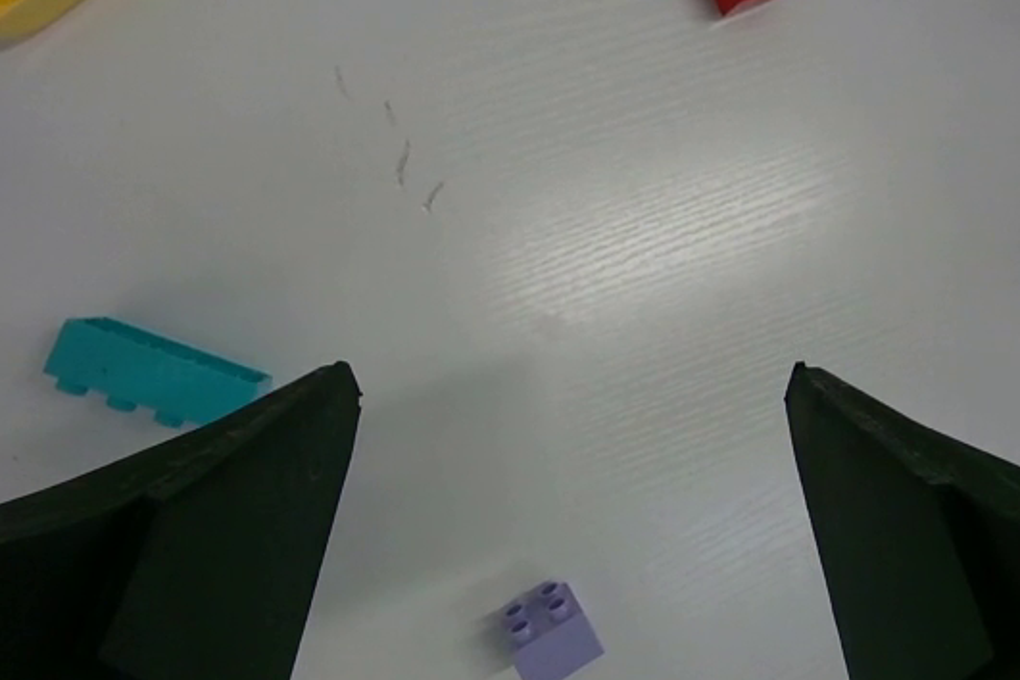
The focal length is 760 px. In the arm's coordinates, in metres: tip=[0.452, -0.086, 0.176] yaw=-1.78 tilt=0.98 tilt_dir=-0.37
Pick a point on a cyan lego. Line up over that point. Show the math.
Cyan lego: at (116, 358)
Going straight down, the gripper lands at: (494, 372)
Gap right in the image ≈ -0.128 m
Gap up in the image ≈ 0.007 m
Image right, in the arm's axes = (cos(yaw), sin(yaw)) = (cos(-1.78), sin(-1.78)) = (-0.208, -0.978)
Image up, in the arm's axes = (-sin(yaw), cos(yaw)) = (0.978, -0.208)
Move = gap right × image right + gap up × image up = -0.128 × (-0.208, -0.978) + 0.007 × (0.978, -0.208) = (0.033, 0.124) m
Target = tip + move = (0.452, -0.086) + (0.033, 0.124) = (0.485, 0.038) m
Length of the move = √(0.033² + 0.124²) = 0.128 m
Already lined up (within 0.02 m)? 0.128 ≥ 0.02, so no
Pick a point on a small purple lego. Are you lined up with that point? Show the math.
Small purple lego: at (550, 636)
Going straight down, the gripper lands at: (494, 372)
Gap right in the image ≈ 0.019 m
Gap up in the image ≈ -0.099 m
Image right, in the arm's axes = (cos(yaw), sin(yaw)) = (cos(-1.78), sin(-1.78)) = (-0.208, -0.978)
Image up, in the arm's axes = (-sin(yaw), cos(yaw)) = (0.978, -0.208)
Move = gap right × image right + gap up × image up = 0.019 × (-0.208, -0.978) + (-0.099) × (0.978, -0.208) = (-0.101, 0.002) m
Target = tip + move = (0.452, -0.086) + (-0.101, 0.002) = (0.351, -0.084) m
Length of the move = √((-0.101)² + 0.002²) = 0.101 m
Lined up (within 0.02 m)? 0.101 ≥ 0.02, so no
